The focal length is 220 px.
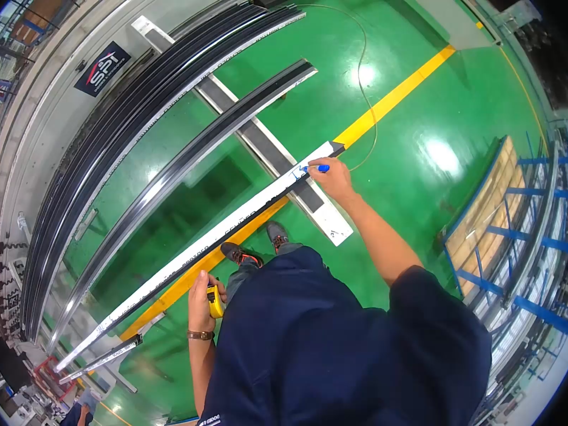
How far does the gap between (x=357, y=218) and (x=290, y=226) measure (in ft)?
3.54

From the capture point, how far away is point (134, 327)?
1622 millimetres

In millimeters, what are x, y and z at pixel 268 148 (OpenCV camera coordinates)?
(-52, -218, 717)

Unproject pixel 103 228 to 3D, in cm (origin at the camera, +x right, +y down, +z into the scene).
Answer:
(-168.3, 14.1, 153.3)

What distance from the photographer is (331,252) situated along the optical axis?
1515 mm

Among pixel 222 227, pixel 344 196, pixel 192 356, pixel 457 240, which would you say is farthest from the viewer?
pixel 457 240

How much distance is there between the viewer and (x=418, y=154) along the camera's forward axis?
1581mm

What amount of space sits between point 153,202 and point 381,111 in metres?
1.74

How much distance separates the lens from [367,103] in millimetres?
1497

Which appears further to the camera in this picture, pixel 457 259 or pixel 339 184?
pixel 457 259

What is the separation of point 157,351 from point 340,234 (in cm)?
223.9

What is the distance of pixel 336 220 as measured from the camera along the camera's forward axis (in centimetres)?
75.3

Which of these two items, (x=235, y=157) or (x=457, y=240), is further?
(x=457, y=240)

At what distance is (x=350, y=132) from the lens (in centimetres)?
148.1

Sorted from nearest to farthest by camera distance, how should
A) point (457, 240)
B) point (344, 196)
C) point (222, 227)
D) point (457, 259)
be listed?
point (344, 196) → point (222, 227) → point (457, 259) → point (457, 240)

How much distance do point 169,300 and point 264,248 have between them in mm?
932

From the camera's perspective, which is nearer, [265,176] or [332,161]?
[332,161]

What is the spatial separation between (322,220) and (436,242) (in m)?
1.48

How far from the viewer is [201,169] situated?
1.42m

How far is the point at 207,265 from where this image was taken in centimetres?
148.9

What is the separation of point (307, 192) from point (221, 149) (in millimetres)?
903

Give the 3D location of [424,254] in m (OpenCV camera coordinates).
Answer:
(1.206, 0.346, 1.569)

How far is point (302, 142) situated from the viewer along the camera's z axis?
56.96 inches
